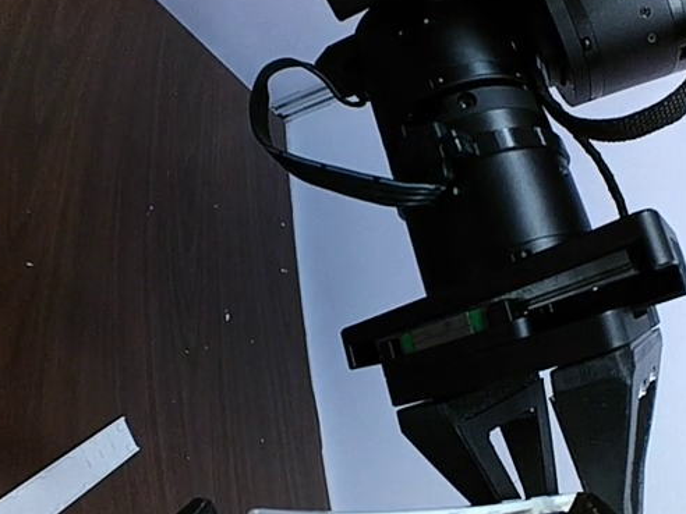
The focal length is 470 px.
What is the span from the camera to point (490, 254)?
0.121 metres

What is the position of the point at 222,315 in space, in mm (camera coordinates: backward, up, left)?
(-483, -60, 127)

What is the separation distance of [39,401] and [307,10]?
58.1cm

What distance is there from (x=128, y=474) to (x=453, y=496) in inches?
15.71

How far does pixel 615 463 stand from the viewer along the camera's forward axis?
94mm

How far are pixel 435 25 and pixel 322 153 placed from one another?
0.628 metres

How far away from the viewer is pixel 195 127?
521 mm

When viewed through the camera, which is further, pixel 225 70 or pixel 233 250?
pixel 225 70

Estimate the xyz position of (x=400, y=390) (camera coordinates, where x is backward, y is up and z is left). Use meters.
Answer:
(-0.129, -0.038, -0.016)

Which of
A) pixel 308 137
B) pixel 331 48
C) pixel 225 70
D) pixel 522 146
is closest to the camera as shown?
pixel 522 146

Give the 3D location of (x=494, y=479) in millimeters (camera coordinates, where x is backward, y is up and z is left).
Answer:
(-122, -65, -43)

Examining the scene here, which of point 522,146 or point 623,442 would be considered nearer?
point 623,442

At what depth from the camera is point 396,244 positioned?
65.6 cm

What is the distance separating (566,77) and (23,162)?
0.346 meters

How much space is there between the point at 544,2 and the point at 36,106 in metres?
0.359

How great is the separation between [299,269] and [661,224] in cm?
62.7

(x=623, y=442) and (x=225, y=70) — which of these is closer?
(x=623, y=442)

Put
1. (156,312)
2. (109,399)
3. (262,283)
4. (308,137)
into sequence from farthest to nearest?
(308,137)
(262,283)
(156,312)
(109,399)

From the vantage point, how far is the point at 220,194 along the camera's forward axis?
1.770ft

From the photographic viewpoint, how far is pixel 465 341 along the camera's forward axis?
11.6cm

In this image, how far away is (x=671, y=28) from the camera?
0.112m

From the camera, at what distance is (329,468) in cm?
59.1

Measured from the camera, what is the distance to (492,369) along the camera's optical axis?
0.110 metres
